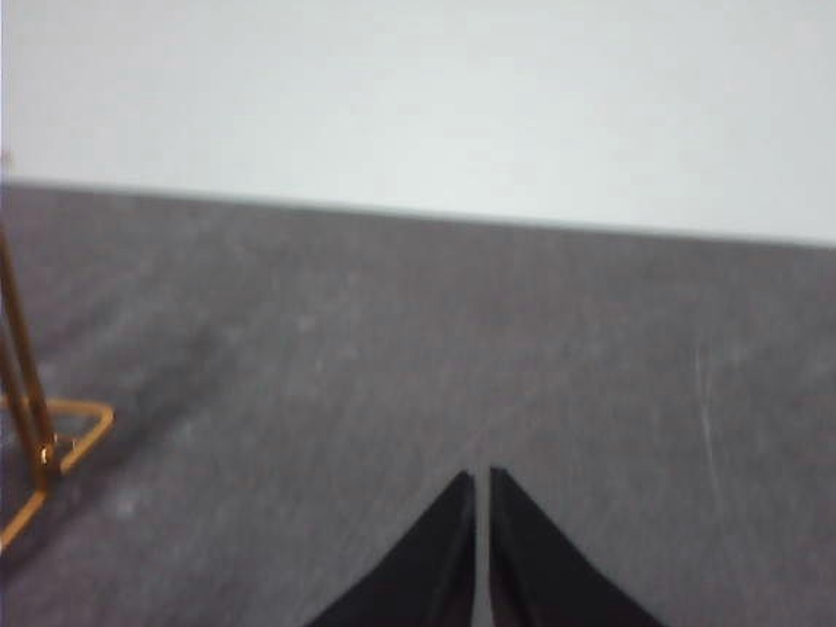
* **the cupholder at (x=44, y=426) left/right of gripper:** left
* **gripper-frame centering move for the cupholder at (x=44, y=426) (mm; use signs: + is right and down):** -243, 109
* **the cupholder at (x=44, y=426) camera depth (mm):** 369
